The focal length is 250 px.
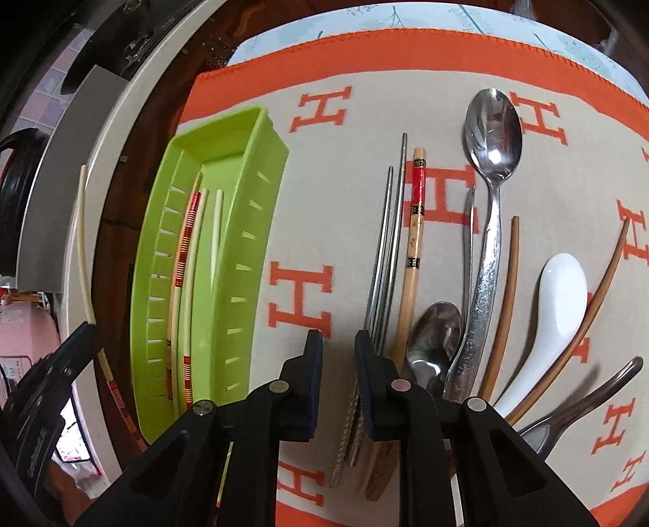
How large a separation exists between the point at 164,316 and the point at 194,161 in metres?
0.152

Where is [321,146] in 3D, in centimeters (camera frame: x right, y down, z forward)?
(-1.1, -9.6, 16.2)

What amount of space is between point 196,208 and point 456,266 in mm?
216

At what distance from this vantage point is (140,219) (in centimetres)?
28.1

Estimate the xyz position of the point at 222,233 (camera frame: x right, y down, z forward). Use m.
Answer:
(-0.062, -0.025, 0.125)

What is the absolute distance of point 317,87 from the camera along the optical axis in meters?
0.170

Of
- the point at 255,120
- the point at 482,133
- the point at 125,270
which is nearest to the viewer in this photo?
the point at 482,133

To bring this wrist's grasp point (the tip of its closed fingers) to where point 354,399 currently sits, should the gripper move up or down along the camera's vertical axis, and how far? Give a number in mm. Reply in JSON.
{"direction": "down", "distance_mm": 38}

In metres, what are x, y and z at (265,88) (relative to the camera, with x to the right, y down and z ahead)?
(-0.071, -0.191, 0.190)

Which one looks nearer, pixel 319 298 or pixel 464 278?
pixel 464 278

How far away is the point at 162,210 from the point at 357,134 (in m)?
0.178

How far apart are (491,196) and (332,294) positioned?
0.115 m

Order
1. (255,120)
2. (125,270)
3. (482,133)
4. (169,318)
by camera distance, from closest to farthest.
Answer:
(482,133), (255,120), (169,318), (125,270)

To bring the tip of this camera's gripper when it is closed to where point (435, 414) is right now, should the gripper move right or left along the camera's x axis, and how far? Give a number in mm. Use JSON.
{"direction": "right", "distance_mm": 29}

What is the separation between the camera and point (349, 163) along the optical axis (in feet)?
0.506

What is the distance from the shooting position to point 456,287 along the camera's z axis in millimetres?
128

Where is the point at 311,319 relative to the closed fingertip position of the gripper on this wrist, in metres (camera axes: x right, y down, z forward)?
(-0.017, -0.011, 0.025)

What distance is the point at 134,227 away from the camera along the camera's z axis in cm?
27.4

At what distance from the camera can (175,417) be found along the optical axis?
19.2cm

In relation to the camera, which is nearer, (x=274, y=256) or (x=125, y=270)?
(x=274, y=256)

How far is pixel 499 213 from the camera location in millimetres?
119

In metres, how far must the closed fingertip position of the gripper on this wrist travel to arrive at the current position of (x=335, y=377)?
0.031

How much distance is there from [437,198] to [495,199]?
0.037 meters

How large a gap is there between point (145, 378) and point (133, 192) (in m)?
0.267

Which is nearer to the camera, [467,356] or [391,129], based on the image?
[467,356]

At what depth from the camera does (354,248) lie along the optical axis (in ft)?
0.488

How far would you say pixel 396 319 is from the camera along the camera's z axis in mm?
137
